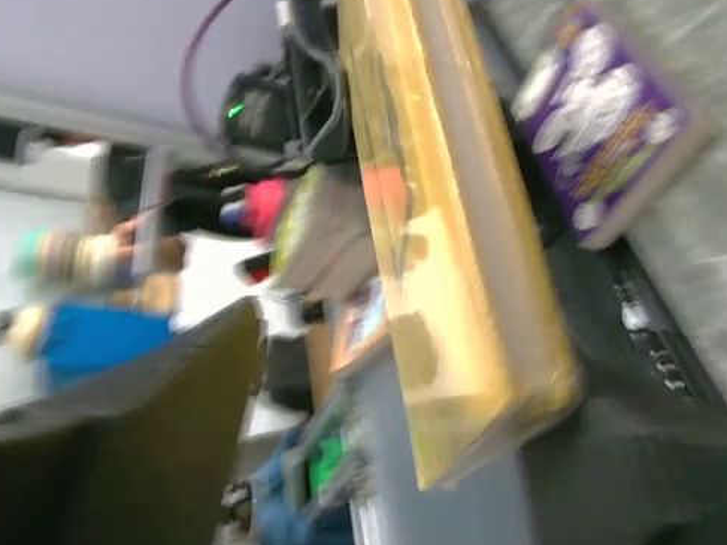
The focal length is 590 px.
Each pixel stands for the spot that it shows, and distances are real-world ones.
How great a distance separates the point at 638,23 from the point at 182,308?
2.459 meters

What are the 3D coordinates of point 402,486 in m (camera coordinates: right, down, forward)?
(0.049, 0.267, 0.749)

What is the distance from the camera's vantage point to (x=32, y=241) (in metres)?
2.719

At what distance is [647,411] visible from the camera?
0.246 ft

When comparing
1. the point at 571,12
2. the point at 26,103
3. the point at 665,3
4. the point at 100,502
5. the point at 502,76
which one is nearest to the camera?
the point at 100,502

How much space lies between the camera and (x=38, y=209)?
3065 mm

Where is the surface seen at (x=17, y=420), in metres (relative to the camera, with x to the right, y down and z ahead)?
(-0.043, 0.018, 0.076)

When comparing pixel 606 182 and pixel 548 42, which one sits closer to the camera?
pixel 606 182

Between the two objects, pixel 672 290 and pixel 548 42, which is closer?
pixel 672 290

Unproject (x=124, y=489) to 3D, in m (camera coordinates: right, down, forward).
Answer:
(-0.032, 0.029, 0.083)

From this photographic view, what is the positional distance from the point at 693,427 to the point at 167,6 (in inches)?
29.95

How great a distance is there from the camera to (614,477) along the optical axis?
71mm

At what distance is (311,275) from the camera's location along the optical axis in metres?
0.902

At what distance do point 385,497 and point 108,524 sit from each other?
75.8cm

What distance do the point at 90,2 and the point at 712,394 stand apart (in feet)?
2.429

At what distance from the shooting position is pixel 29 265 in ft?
8.875

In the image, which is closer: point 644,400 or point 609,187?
point 644,400

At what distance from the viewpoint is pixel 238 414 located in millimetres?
134

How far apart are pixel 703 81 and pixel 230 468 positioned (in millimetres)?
428

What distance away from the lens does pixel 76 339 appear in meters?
2.383

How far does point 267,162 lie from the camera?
17.42 inches

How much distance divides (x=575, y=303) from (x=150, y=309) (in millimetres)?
2402

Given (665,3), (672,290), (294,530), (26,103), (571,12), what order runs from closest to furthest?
(672,290), (665,3), (571,12), (26,103), (294,530)
